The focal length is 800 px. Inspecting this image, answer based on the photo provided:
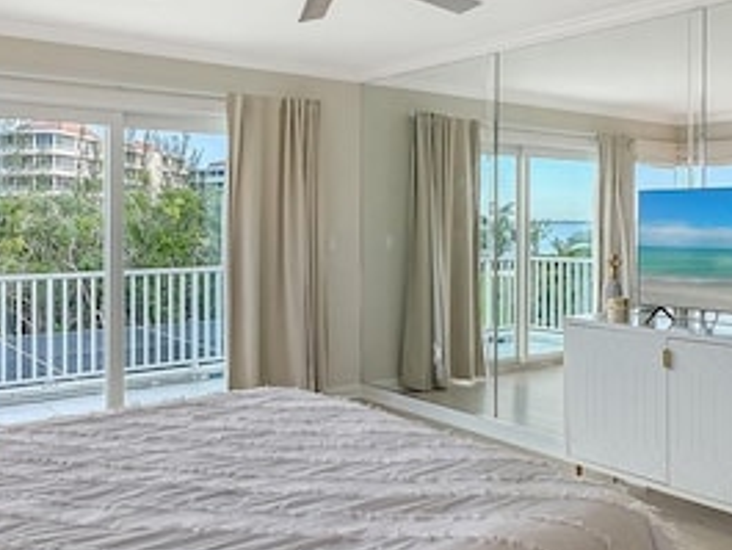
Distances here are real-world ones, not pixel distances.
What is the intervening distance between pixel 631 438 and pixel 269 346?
2.63 meters

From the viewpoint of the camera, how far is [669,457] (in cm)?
384

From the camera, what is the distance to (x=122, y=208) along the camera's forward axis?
523 centimetres

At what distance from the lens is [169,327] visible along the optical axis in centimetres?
577

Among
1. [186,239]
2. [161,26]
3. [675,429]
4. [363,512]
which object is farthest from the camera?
[186,239]

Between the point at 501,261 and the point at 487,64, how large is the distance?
1.26m

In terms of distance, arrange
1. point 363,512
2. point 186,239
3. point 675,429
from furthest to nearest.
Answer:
point 186,239
point 675,429
point 363,512

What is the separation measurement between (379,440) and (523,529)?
72cm

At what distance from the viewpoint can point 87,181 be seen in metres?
5.13

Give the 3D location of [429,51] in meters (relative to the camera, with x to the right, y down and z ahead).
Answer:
(0.42, -1.54, 5.40)

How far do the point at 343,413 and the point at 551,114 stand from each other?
2.78 metres

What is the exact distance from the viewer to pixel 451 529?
174 cm

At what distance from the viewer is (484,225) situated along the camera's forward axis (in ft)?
17.3

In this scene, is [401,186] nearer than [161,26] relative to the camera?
No

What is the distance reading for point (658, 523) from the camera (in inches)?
78.0

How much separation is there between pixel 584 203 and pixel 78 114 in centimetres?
314

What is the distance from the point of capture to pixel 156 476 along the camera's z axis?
2.07 metres

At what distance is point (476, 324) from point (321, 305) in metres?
1.20

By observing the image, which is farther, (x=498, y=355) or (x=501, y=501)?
(x=498, y=355)

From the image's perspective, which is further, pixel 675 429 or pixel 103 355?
pixel 103 355

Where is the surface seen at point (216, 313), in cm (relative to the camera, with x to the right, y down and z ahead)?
(-110, 27, 582)

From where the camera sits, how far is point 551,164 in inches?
189

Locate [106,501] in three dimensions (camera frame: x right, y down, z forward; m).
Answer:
(-0.62, 0.53, 1.91)
